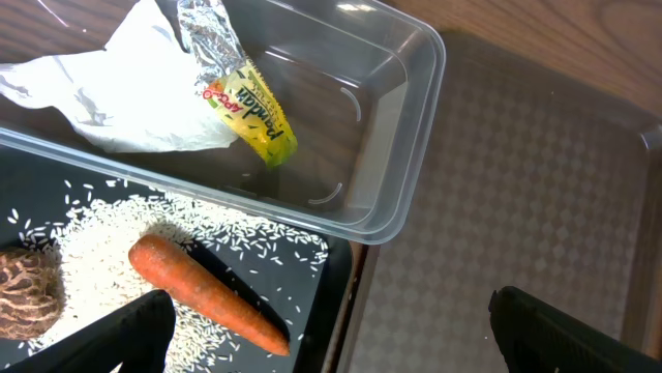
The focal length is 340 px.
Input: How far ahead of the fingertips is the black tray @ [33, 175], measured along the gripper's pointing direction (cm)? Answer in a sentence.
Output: Measured along the approach axis, the fingertips are short of the black tray @ [33, 175] by 14 cm.
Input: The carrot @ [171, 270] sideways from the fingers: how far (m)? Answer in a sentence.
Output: The lateral move that lines the hand up with the carrot @ [171, 270] is 0.11 m to the left.
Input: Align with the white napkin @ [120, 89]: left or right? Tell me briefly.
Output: The white napkin @ [120, 89] lies to the gripper's left.
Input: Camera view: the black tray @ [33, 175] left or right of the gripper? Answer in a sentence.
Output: To bring the tool in line with the black tray @ [33, 175], nudge it left.
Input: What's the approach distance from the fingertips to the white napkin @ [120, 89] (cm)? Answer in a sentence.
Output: The axial distance from the jaws to the white napkin @ [120, 89] is 17 cm.
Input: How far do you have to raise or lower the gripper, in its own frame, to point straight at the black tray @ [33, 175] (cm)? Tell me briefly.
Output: Shift 2 cm down.
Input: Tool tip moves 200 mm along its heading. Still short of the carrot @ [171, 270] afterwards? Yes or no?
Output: no
